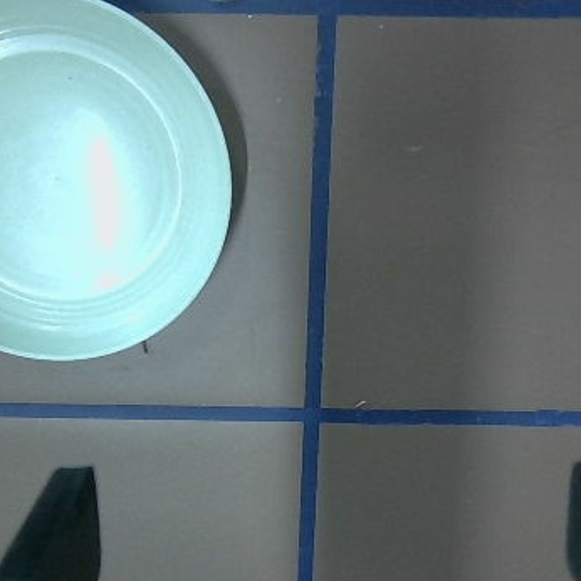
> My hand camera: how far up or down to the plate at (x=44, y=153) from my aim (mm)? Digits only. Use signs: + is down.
-56
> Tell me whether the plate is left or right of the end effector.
left
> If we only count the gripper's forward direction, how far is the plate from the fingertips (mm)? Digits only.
280
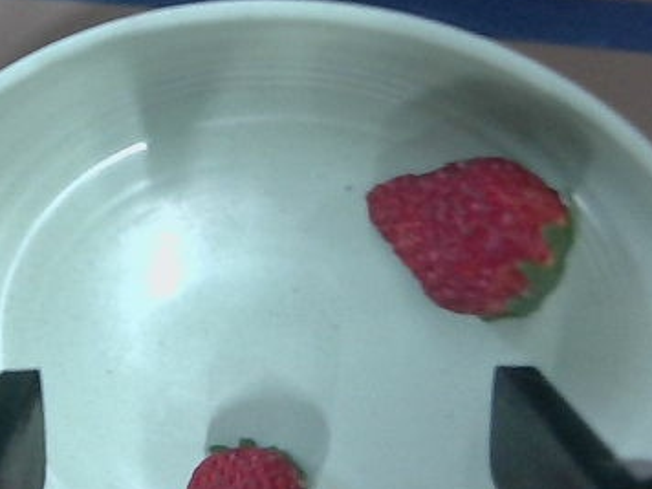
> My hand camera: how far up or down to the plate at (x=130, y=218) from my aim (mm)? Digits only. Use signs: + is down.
-26
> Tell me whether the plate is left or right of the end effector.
left
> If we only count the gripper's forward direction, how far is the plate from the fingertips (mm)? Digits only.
33
